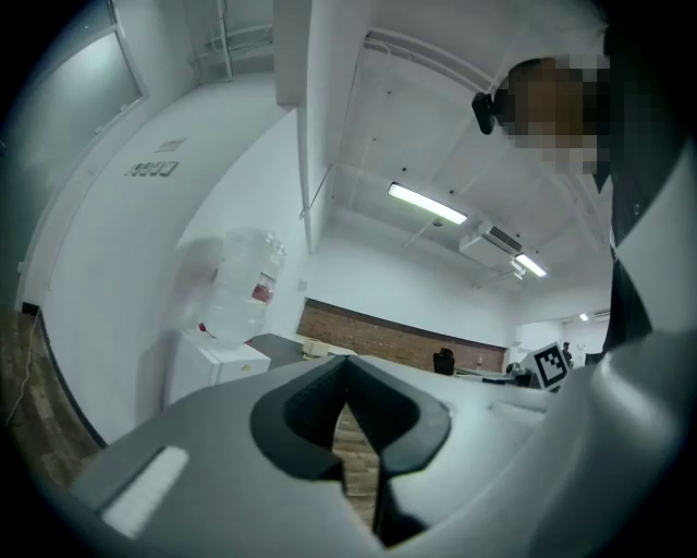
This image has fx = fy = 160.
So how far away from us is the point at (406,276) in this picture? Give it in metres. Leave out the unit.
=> 3.03
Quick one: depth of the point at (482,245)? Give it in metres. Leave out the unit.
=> 2.06
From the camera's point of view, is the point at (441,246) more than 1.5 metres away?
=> Yes
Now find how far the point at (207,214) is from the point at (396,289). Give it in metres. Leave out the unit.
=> 2.89
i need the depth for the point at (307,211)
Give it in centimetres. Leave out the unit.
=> 160
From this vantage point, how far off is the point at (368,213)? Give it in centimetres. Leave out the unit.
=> 284
